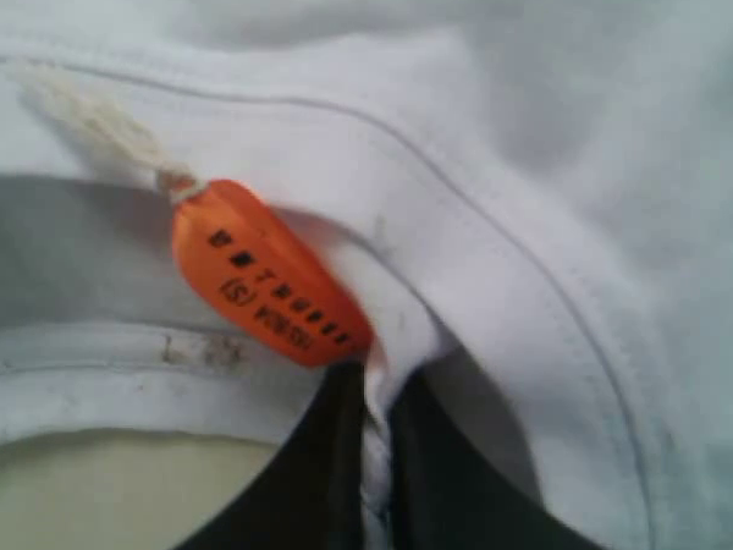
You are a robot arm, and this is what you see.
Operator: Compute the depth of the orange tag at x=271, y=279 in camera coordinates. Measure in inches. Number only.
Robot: 3.9
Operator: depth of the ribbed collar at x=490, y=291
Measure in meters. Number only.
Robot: 0.109
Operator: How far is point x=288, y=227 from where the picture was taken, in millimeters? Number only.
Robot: 104
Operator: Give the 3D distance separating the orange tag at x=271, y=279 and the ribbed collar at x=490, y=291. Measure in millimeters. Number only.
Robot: 39
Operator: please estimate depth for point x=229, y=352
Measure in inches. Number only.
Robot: 5.3
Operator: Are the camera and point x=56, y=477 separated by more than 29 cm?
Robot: No
